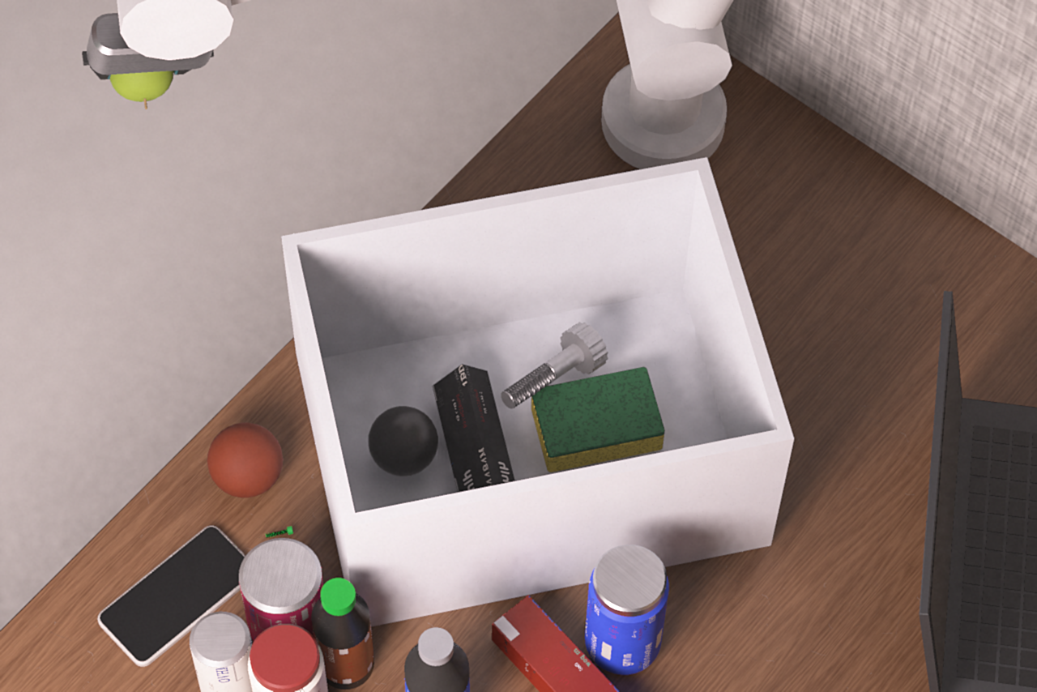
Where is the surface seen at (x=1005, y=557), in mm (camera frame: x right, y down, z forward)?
(457, 198, 2541)

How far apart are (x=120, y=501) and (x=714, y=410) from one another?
94.1 cm

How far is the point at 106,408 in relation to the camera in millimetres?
3334

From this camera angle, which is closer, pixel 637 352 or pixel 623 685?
pixel 623 685

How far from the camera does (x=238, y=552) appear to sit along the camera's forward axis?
2540 mm

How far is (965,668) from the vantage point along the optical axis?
8.154ft

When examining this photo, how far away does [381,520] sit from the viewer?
7.625 feet

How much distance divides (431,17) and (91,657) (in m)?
1.374

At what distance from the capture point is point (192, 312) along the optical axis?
3402mm

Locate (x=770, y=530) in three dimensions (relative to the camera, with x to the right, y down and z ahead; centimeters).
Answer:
(23.6, 17.2, 252.8)

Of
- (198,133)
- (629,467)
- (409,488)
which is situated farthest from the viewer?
(198,133)

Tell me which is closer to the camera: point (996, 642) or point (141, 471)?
point (996, 642)

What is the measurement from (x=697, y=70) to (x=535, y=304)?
276mm

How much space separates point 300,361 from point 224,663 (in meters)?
0.359

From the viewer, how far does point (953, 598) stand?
8.270ft

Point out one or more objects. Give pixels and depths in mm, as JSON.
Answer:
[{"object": "ball", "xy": [403, 441], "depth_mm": 2535}, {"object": "phone", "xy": [174, 596], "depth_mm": 2518}]

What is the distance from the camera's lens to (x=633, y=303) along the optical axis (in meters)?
2.683

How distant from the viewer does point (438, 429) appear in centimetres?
261.2
